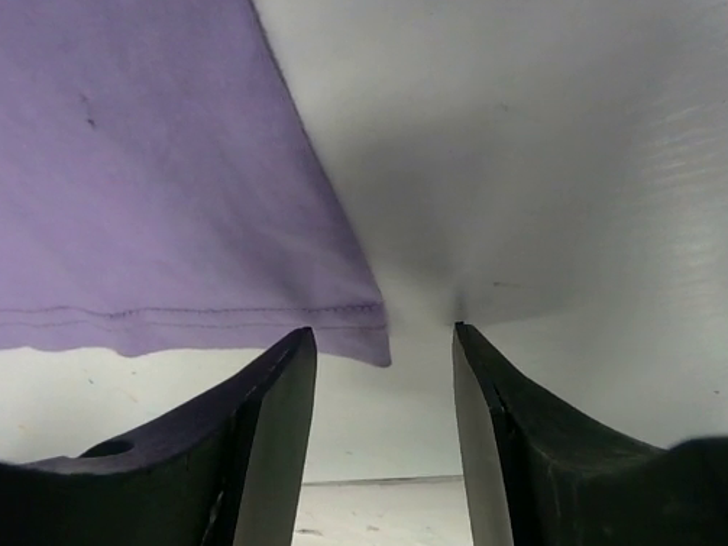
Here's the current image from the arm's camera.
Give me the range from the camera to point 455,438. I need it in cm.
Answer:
About 19.5 cm.
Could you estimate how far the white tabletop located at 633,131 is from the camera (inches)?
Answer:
About 3.9 in.
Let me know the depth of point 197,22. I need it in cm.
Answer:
About 10.3 cm.
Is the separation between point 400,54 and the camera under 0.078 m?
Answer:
No.
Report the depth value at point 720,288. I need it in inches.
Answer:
About 4.7 in.
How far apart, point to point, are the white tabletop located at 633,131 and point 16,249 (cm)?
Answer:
About 16.5 cm.
